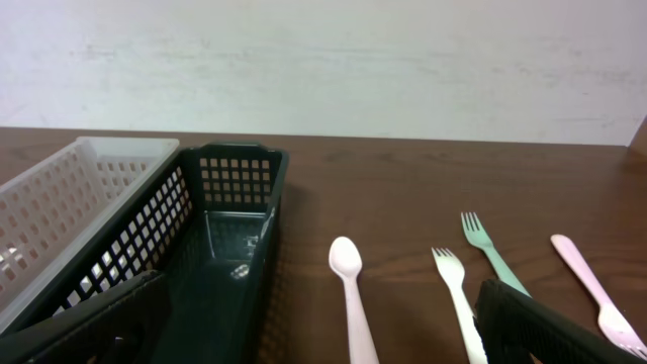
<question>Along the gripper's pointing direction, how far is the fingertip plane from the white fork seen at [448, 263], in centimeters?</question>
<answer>About 20.0 cm.</answer>
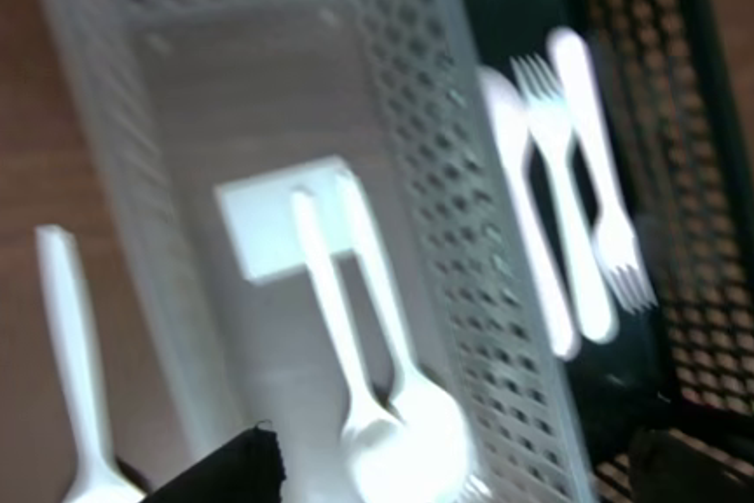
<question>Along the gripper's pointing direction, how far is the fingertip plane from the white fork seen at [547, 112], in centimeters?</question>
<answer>About 23.9 cm.</answer>
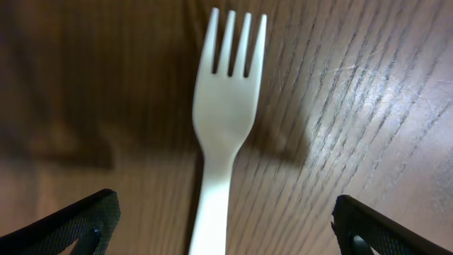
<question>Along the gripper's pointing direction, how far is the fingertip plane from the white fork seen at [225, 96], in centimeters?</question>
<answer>About 2.2 cm.</answer>
